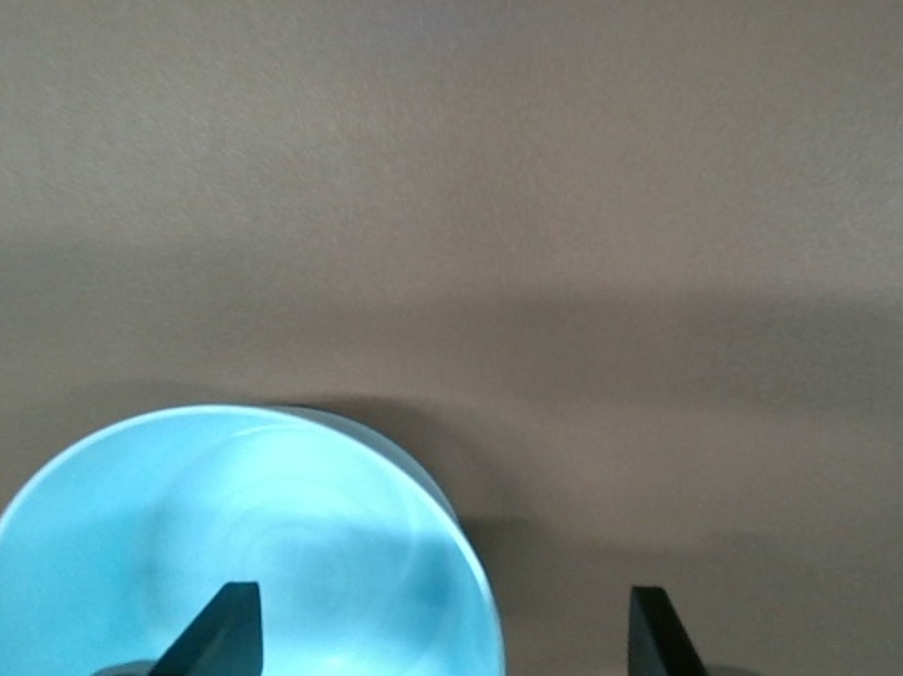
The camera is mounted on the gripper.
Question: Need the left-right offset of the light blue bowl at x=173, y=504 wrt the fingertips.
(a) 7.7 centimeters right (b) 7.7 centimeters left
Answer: b

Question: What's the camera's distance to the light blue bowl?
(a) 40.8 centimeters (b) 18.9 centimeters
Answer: b

